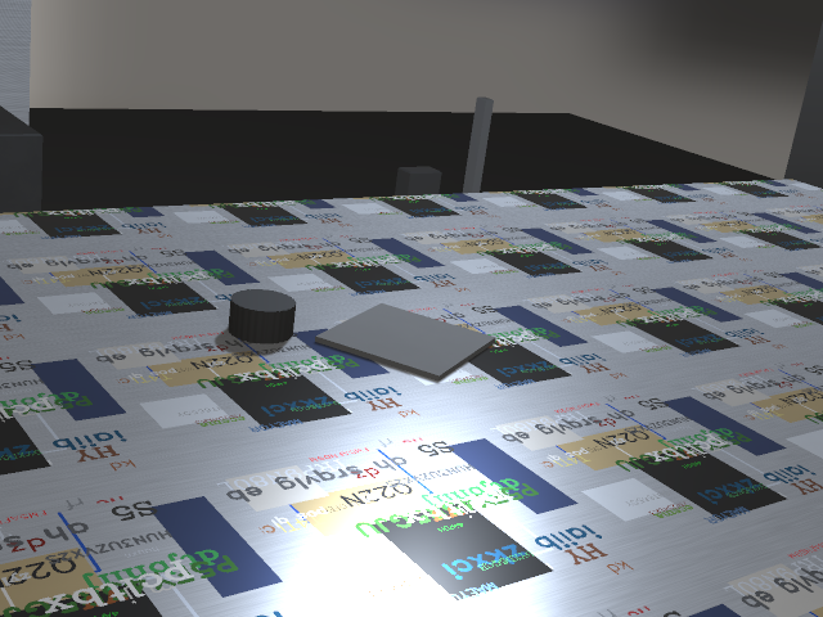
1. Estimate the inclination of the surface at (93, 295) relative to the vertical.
90 deg
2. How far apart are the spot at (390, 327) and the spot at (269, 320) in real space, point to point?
88 millimetres
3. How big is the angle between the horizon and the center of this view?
19 deg
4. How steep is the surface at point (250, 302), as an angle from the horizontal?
2 deg
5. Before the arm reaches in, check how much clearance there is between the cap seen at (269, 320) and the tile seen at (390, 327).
15 millimetres
